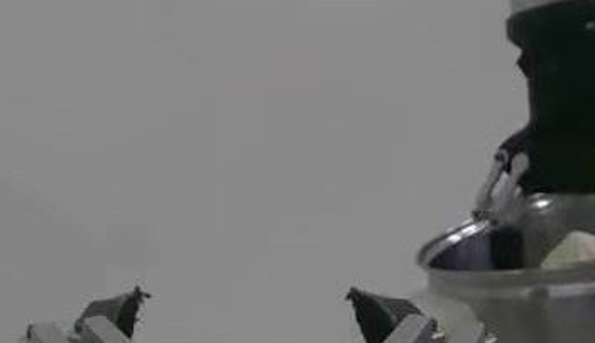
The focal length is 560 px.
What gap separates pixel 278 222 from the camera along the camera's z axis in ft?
2.34

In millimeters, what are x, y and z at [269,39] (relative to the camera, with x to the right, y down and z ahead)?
(-38, -168, 715)

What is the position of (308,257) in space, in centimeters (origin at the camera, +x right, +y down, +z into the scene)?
(1.1, 11.0, 72.3)

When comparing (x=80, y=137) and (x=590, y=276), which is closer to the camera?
(x=590, y=276)

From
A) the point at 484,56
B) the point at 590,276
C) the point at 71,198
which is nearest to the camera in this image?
the point at 590,276

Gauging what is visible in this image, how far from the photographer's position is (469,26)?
0.79 m

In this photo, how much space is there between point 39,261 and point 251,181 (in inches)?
11.17

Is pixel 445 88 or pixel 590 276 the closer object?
pixel 590 276

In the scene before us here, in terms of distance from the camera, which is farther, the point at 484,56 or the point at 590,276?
the point at 484,56

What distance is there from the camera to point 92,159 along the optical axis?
2.192 ft

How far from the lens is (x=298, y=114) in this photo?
72.3cm

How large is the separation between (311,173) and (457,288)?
390 millimetres

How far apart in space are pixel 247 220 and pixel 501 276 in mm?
421

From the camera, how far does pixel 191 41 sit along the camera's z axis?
0.69 metres

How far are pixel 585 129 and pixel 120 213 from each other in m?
0.52

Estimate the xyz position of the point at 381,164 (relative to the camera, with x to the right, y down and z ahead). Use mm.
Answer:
(106, -9, 750)

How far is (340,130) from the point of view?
0.74 m

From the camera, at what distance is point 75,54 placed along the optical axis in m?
0.66

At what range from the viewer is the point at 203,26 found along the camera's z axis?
696 mm

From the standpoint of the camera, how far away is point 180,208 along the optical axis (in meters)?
0.69

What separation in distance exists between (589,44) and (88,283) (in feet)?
1.90

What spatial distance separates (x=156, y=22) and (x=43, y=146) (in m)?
0.21

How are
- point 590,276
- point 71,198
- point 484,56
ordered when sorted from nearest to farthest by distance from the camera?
1. point 590,276
2. point 71,198
3. point 484,56
